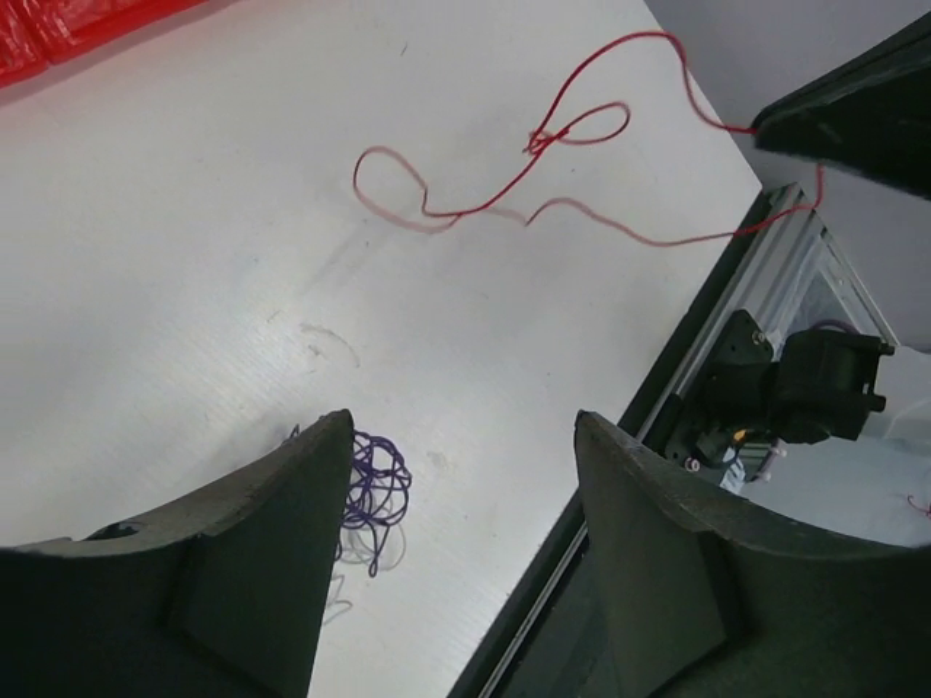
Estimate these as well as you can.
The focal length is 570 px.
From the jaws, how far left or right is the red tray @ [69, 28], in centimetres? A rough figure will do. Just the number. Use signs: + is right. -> -21
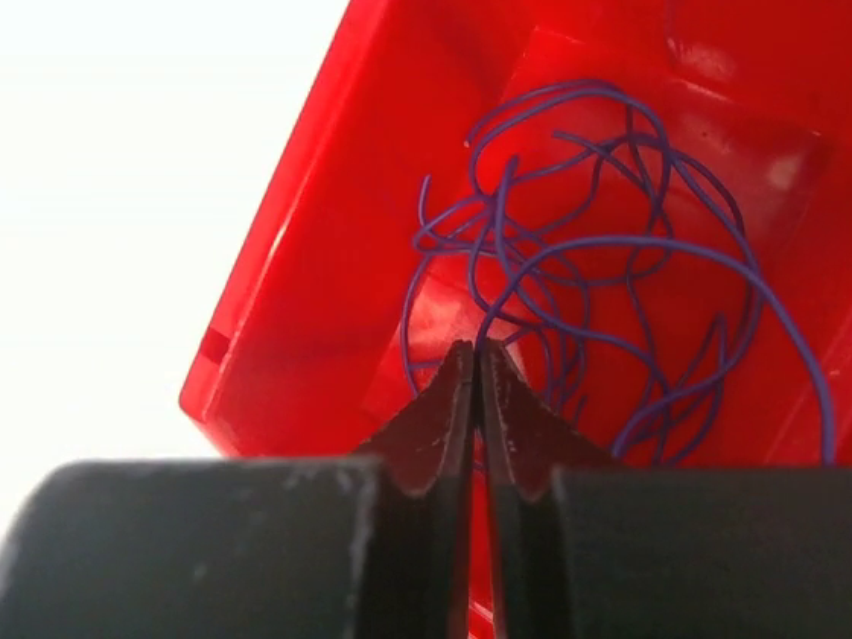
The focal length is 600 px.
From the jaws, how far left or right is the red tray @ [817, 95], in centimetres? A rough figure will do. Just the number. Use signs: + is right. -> 8
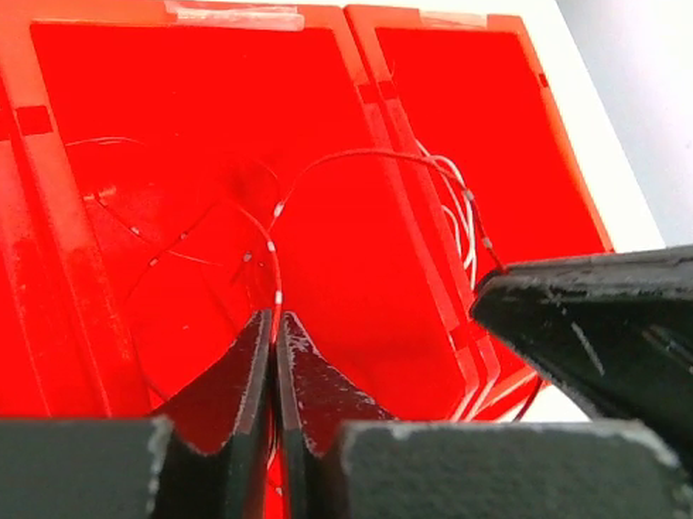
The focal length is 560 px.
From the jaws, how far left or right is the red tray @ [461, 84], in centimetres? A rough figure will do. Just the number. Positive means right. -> 9
